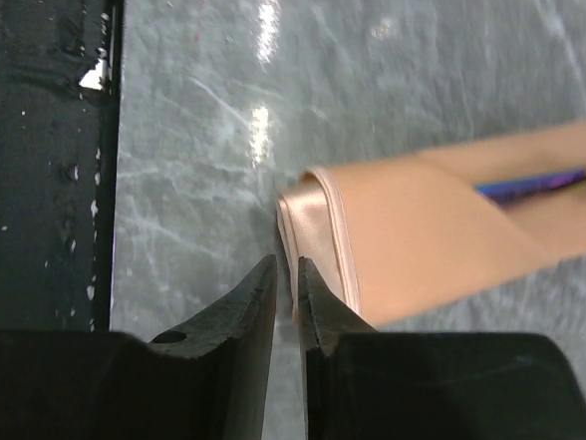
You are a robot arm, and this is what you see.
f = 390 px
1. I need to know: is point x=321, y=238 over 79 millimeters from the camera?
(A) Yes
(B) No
(A)
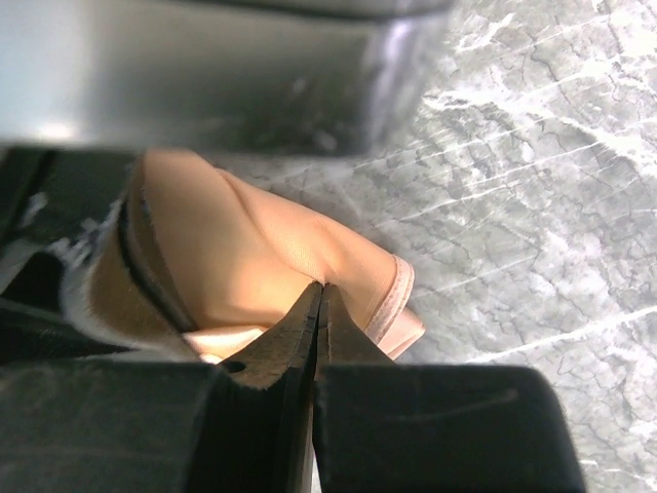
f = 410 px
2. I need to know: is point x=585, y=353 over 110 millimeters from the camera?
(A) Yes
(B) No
(A)
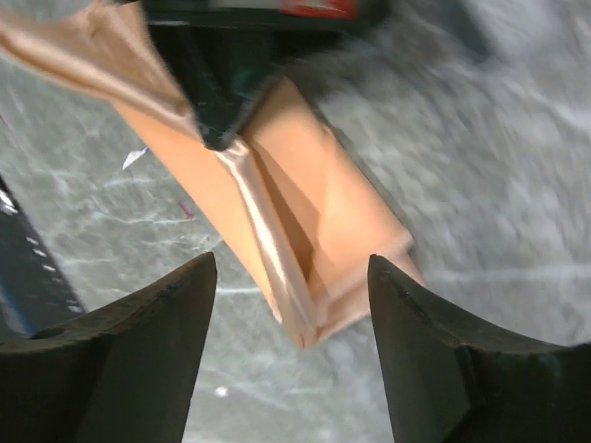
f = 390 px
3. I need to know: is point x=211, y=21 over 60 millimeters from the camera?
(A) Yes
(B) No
(A)
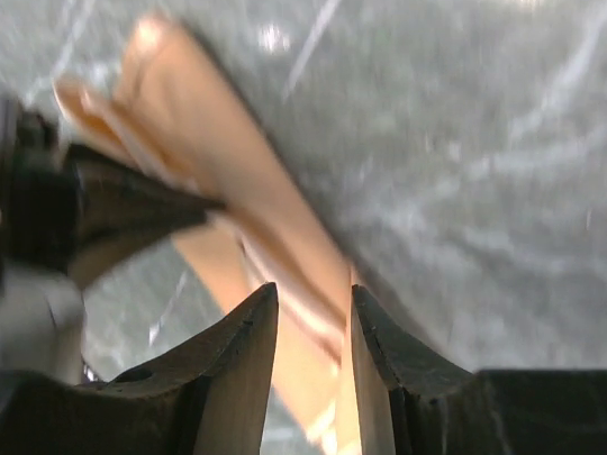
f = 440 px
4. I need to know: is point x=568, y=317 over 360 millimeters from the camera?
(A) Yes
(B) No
(B)
